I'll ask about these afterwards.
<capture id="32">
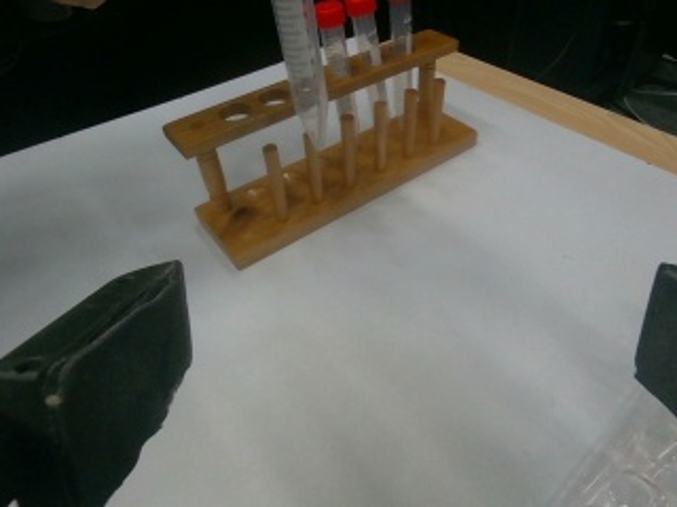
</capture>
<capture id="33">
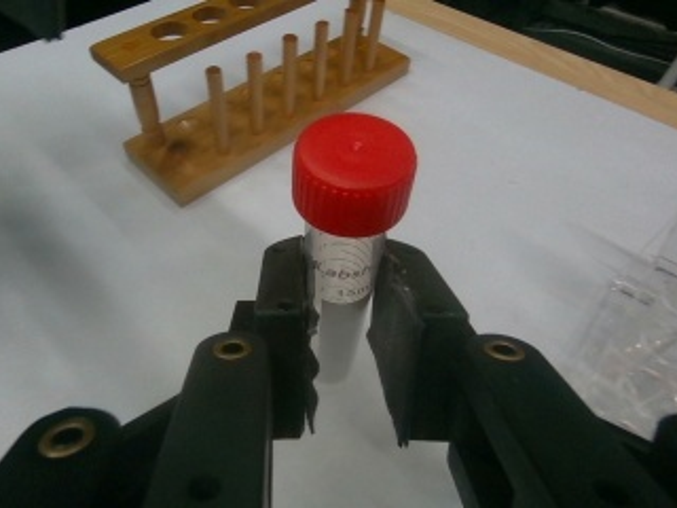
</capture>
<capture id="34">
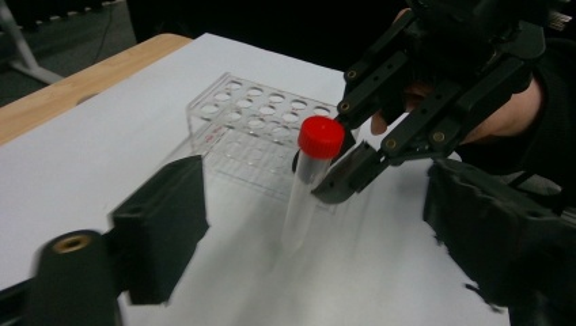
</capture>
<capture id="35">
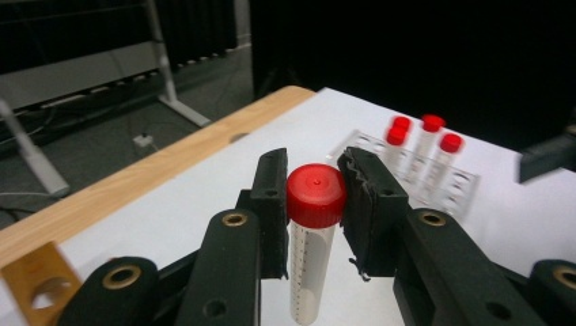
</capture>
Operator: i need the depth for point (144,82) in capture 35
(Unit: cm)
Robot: 211.1 centimeters
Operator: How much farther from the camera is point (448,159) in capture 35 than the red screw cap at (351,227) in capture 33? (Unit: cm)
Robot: 23.2 centimeters
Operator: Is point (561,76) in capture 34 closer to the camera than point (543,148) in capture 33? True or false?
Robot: True
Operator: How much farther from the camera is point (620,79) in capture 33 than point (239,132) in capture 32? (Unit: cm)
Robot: 16.8 centimeters
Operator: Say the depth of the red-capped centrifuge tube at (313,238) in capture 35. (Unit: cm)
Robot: 9.6 centimeters
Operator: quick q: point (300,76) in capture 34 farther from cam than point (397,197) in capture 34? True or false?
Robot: True
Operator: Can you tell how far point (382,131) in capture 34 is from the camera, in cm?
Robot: 20.5 centimeters
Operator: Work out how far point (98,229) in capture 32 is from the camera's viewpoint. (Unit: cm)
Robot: 36.6 centimeters
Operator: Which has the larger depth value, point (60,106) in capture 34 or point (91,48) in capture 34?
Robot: Point (91,48) in capture 34
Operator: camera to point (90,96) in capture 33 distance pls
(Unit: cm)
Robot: 36.0 centimeters
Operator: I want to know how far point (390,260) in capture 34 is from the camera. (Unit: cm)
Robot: 26.1 centimeters
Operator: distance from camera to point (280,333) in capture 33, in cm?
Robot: 7.4 centimeters
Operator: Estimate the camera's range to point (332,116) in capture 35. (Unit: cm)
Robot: 56.6 centimeters
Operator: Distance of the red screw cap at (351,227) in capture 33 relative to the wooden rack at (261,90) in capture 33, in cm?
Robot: 25.7 centimeters
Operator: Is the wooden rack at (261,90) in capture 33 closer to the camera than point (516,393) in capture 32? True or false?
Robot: False
